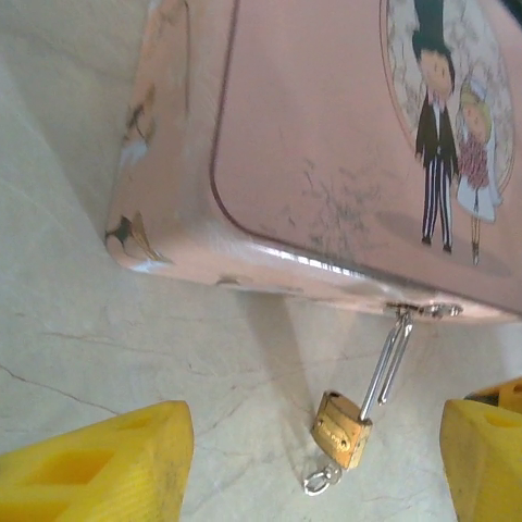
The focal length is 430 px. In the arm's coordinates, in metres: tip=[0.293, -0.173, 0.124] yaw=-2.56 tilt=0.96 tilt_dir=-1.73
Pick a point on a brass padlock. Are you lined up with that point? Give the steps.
Brass padlock: pixel (338, 430)
Where the gripper would land if lowered vertically: (129, 390)
Offset right in the image ≈ 0.092 m
Offset up in the image ≈ -0.024 m
Image right, in the arm's axes = (cos(yaw), sin(yaw)) = (cos(-2.56), sin(-2.56)) = (-0.836, -0.549)
Image up, in the arm's axes = (-sin(yaw), cos(yaw)) = (0.549, -0.836)
Move = offset right × image right + offset up × image up = 0.092 × (-0.836, -0.549) + (-0.024) × (0.549, -0.836) = (-0.090, -0.030) m
Goal = tip + move = (0.293, -0.173) + (-0.090, -0.030) = (0.203, -0.203) m
Distance to move = √((-0.090)² + (-0.030)²) = 0.095 m
Lined up (within 0.02 m)? 0.095 ≥ 0.02, so no
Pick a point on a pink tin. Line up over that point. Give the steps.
Pink tin: pixel (353, 154)
Where the gripper would land if lowered vertically: (129, 390)
Offset right in the image ≈ 0.032 m
Offset up in the image ≈ 0.078 m
Image right, in the arm's axes = (cos(yaw), sin(yaw)) = (cos(-2.56), sin(-2.56)) = (-0.836, -0.549)
Image up, in the arm's axes = (-sin(yaw), cos(yaw)) = (0.549, -0.836)
Move = offset right × image right + offset up × image up = 0.032 × (-0.836, -0.549) + 0.078 × (0.549, -0.836) = (0.016, -0.083) m
Goal = tip + move = (0.293, -0.173) + (0.016, -0.083) = (0.309, -0.256) m
Distance to move = √(0.016² + (-0.083)²) = 0.085 m
Lined up to begin with (within 0.02 m)? 0.085 ≥ 0.02, so no
